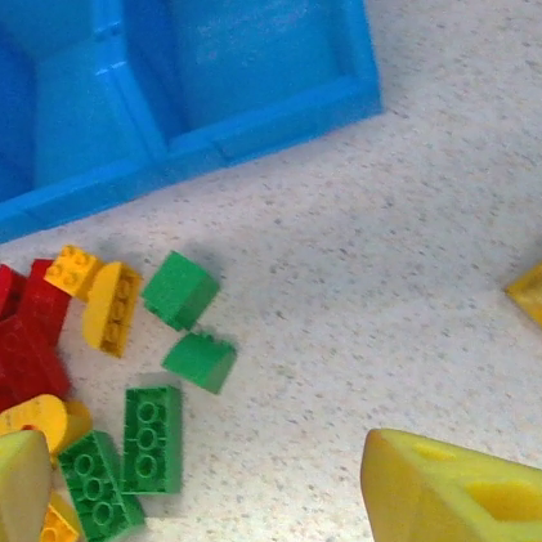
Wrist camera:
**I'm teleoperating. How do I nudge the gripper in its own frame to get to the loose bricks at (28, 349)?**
12.0 centimetres left, 13.3 centimetres down, 22.3 centimetres forward

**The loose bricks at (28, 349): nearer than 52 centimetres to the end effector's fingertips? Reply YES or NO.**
YES

